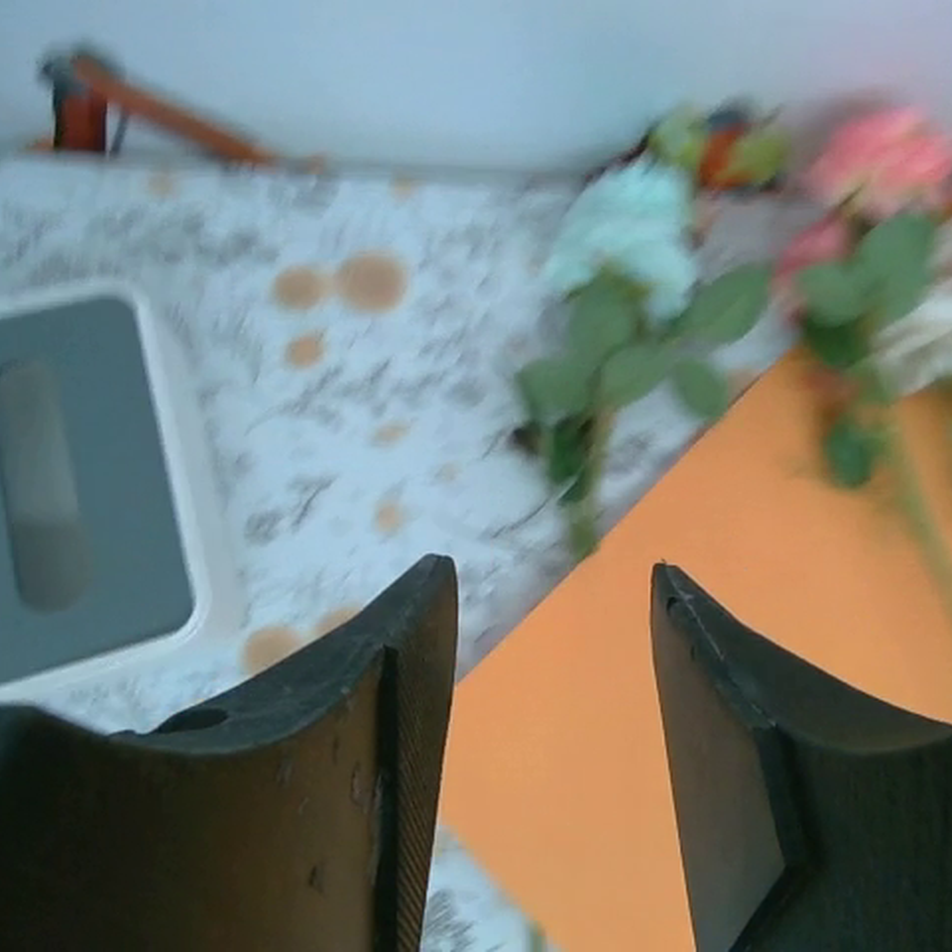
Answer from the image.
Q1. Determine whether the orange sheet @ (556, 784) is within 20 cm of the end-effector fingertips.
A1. no

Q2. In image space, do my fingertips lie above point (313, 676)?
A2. yes

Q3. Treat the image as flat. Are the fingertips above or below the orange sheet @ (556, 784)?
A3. above

